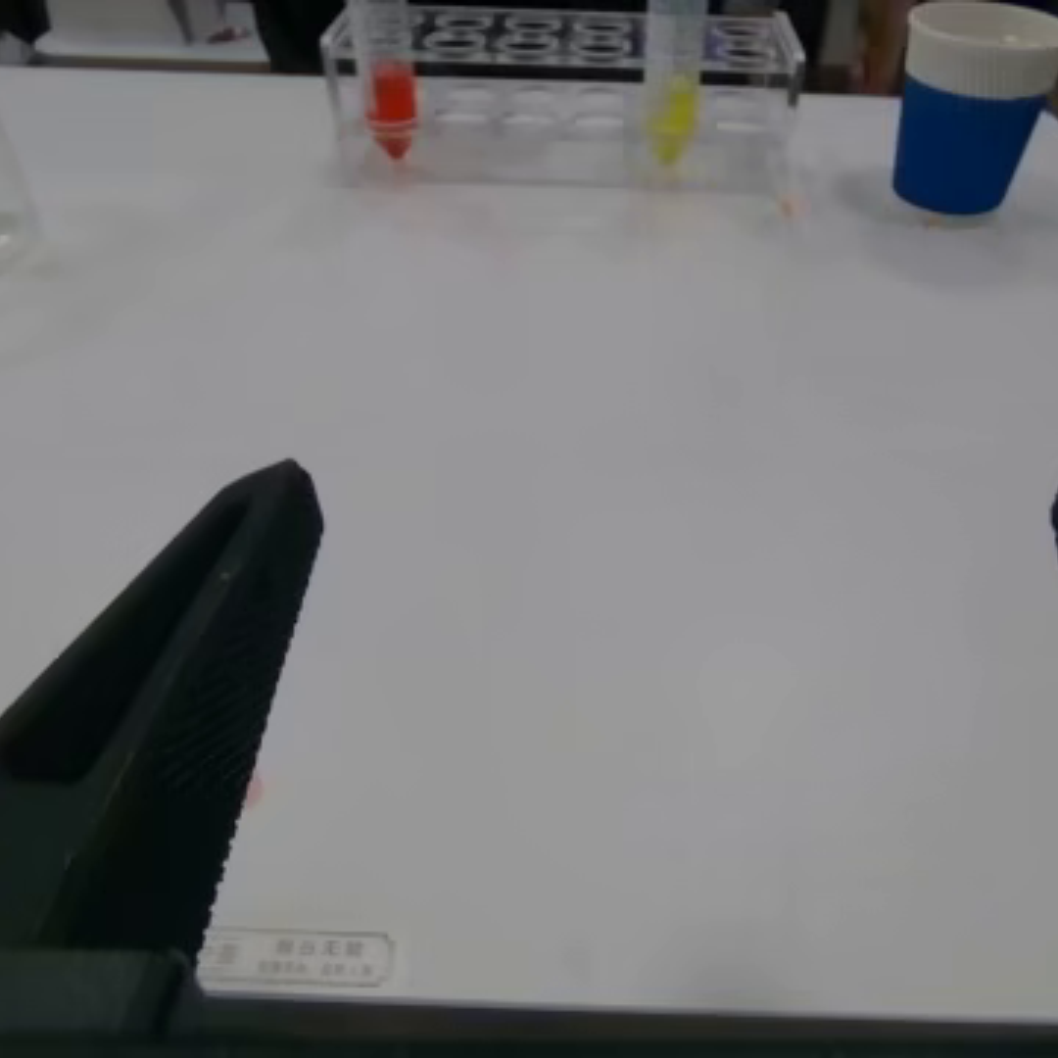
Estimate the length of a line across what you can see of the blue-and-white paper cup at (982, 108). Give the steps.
True span ≈ 6.2 cm
Edge pixels: (904, 101), (1035, 114)
Apparent span = √((1035 − 904)² + (114 − 101)²) = 132 px
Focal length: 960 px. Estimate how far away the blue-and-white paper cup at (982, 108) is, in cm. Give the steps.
Depth = focal length × true span / apparent span = 960 × 6.2 / 132 = 45.1 cm
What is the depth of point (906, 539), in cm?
31.9
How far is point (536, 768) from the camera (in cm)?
24.9
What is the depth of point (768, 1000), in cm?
20.7
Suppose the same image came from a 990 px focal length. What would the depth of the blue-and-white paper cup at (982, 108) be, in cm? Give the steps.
Depth = focal length × true span / apparent span = 990 × 6.2 / 132 = 46.5 cm
